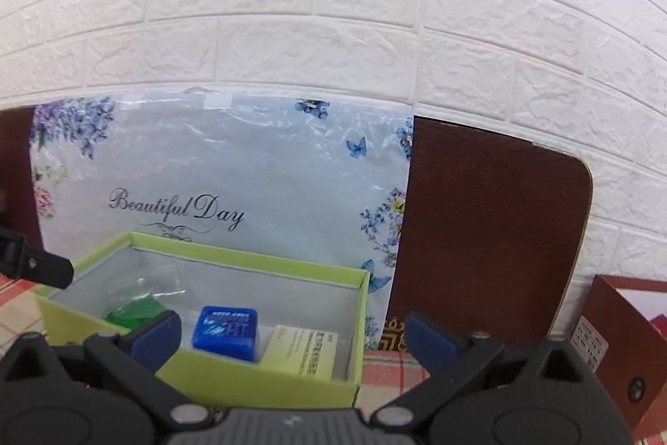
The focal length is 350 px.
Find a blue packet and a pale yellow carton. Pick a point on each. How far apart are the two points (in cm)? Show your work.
Blue packet: pixel (226, 327), depth ≈ 28.6 cm
Pale yellow carton: pixel (305, 352), depth ≈ 31.2 cm
Gap across the image ≈ 7.5 cm
Depth gap = 31.2 - 28.6 = 2.6 cm
Total distance = √(gap across the image² + depth gap²) = √(7.5² + 2.6²) = 7.9 cm
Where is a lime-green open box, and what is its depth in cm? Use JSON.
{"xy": [244, 383], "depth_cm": 20.4}
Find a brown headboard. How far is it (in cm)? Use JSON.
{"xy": [493, 229], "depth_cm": 29.8}
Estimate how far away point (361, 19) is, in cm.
28.7
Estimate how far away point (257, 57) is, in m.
0.319
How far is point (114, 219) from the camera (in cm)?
38.2
